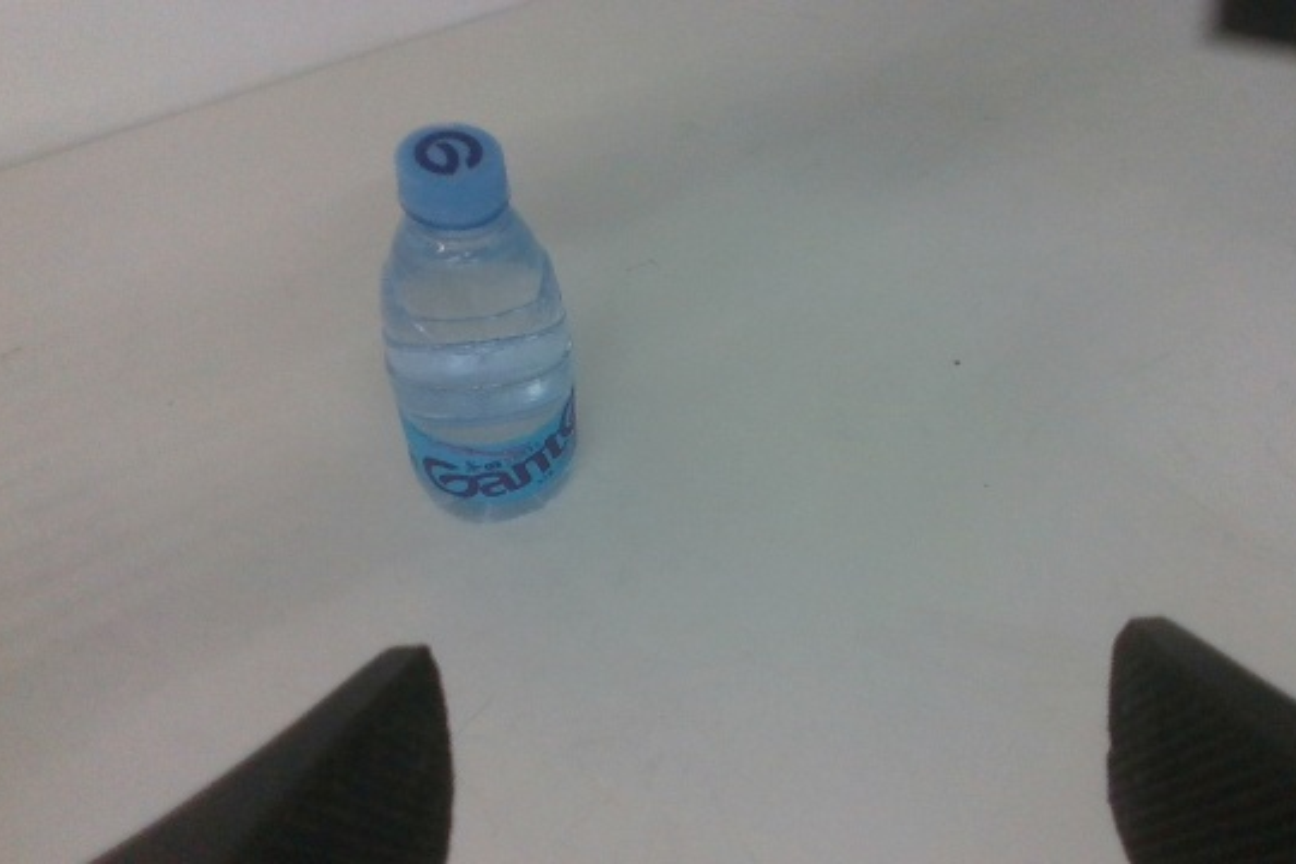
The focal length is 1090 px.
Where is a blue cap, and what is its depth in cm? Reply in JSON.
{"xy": [452, 176], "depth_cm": 31.1}
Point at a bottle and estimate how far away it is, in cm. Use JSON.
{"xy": [478, 339], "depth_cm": 34.1}
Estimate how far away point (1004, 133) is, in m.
0.615
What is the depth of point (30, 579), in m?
0.405
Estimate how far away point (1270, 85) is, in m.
0.666
